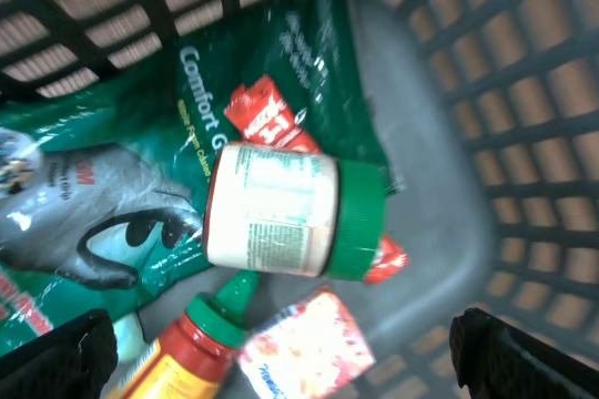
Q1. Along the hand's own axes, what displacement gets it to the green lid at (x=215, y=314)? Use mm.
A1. Go 40 millimeters left, 73 millimeters down and 81 millimeters forward.

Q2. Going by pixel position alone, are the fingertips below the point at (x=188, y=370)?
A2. No.

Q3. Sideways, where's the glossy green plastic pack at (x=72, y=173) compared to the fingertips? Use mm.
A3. About 103 millimeters left.

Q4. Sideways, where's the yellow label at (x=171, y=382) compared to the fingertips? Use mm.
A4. About 62 millimeters left.

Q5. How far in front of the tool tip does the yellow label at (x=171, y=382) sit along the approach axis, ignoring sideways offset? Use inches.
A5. Estimated 2.3 inches.

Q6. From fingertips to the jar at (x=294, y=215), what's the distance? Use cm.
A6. About 7.7 centimeters.

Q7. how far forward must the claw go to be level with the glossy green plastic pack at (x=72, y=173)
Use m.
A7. About 0.088 meters along the axis.

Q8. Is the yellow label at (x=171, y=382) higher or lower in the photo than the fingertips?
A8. The yellow label at (x=171, y=382) is lower in the photo.

